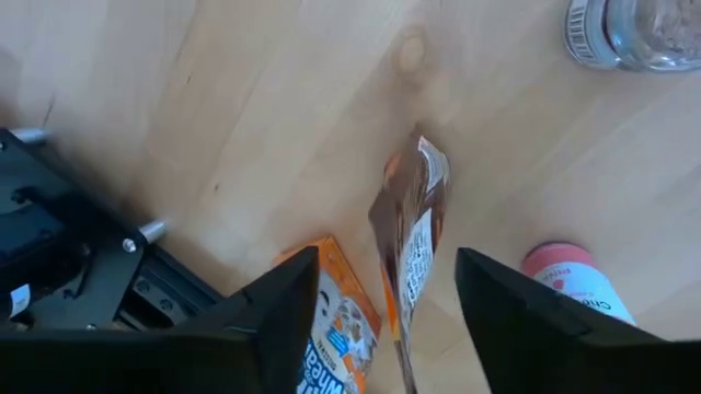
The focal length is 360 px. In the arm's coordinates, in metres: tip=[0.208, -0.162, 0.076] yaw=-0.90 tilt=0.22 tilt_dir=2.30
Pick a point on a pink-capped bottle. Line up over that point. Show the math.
Pink-capped bottle: pixel (570, 278)
Going straight down, the gripper lands at: (409, 179)
Gap right in the image ≈ 0.074 m
Gap up in the image ≈ -0.031 m
Image right, in the arm's axes = (cos(yaw), sin(yaw)) = (cos(-0.90), sin(-0.90)) = (0.622, -0.783)
Image up, in the arm's axes = (-sin(yaw), cos(yaw)) = (0.783, 0.622)
Move = gap right × image right + gap up × image up = 0.074 × (0.622, -0.783) + (-0.031) × (0.783, 0.622) = (0.022, -0.077) m
Target = tip + move = (0.208, -0.162) + (0.022, -0.077) = (0.230, -0.239) m
Distance to move = √(0.022² + (-0.077)²) = 0.080 m
Lined up before moving (within 0.02 m)? 0.080 ≥ 0.02, so no
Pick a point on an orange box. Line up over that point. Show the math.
Orange box: pixel (334, 319)
Going straight down, the gripper lands at: (409, 179)
Gap right in the image ≈ -0.033 m
Gap up in the image ≈ -0.067 m
Image right, in the arm's axes = (cos(yaw), sin(yaw)) = (cos(-0.90), sin(-0.90)) = (0.622, -0.783)
Image up, in the arm's axes = (-sin(yaw), cos(yaw)) = (0.783, 0.622)
Move = gap right × image right + gap up × image up = -0.033 × (0.622, -0.783) + (-0.067) × (0.783, 0.622) = (-0.073, -0.016) m
Target = tip + move = (0.208, -0.162) + (-0.073, -0.016) = (0.135, -0.178) m
Distance to move = √((-0.073)² + (-0.016)²) = 0.075 m
Lined up before moving (within 0.02 m)? 0.075 ≥ 0.02, so no
